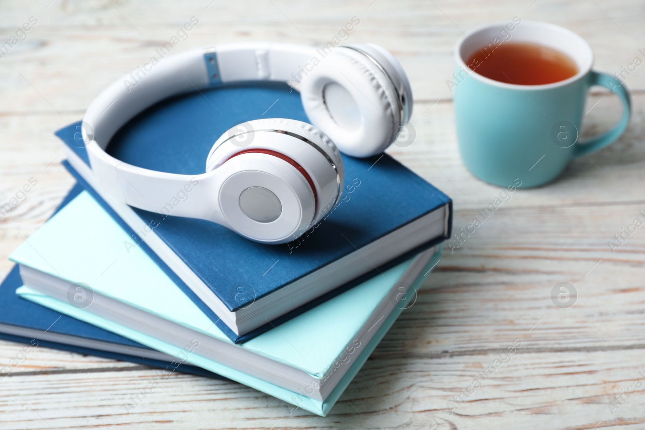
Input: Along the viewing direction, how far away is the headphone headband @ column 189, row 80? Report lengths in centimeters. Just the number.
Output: 56.8
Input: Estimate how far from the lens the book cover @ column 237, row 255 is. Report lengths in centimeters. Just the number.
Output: 47.5
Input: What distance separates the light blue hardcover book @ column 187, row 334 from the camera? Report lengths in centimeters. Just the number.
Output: 47.9
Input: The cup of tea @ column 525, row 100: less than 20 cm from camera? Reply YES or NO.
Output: NO
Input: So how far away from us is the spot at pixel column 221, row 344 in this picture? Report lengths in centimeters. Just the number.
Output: 47.2
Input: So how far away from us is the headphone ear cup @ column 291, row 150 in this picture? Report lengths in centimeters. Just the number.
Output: 44.3
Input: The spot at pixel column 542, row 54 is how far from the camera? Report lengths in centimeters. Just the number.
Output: 59.1
